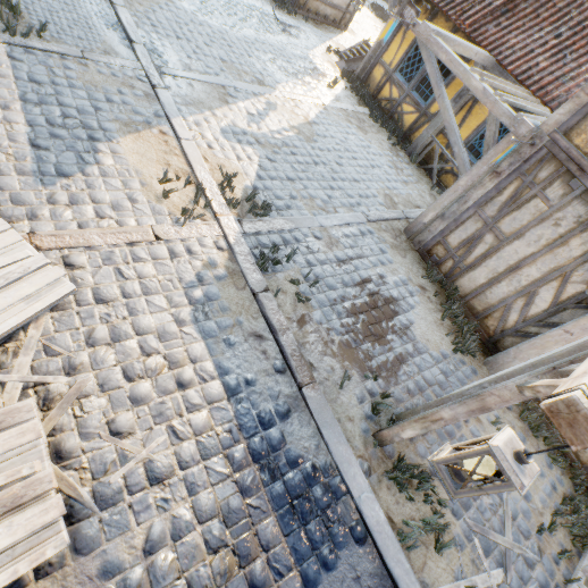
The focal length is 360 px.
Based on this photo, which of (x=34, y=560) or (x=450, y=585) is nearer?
(x=34, y=560)

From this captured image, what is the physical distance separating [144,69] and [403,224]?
20.6ft

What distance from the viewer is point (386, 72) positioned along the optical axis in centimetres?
1106

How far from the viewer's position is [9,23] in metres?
5.41

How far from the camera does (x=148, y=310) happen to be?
14.0 ft

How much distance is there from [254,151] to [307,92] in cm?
400

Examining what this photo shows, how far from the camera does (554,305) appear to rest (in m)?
6.35

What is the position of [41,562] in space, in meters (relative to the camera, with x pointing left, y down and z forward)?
(1.82, 1.92, 2.57)

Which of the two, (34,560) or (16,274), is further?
(16,274)

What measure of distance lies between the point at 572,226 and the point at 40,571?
779cm

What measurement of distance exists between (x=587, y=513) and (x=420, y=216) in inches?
223

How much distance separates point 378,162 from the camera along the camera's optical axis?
9.56 m

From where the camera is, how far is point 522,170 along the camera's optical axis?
6298 mm

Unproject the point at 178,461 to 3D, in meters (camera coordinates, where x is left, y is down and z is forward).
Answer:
(1.16, 1.66, 3.62)

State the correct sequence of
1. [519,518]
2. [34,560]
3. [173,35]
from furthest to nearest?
[173,35] > [519,518] > [34,560]

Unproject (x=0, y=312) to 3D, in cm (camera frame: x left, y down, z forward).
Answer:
(285, 18, 337)

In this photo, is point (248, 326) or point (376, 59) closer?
point (248, 326)

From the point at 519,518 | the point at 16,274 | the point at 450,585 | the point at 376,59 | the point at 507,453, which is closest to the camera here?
the point at 507,453

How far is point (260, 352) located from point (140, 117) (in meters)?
4.57

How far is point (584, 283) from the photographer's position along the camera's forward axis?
6.02 meters

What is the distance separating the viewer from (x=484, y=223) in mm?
6938

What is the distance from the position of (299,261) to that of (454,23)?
7.96 m

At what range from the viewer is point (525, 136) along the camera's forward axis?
6166 millimetres
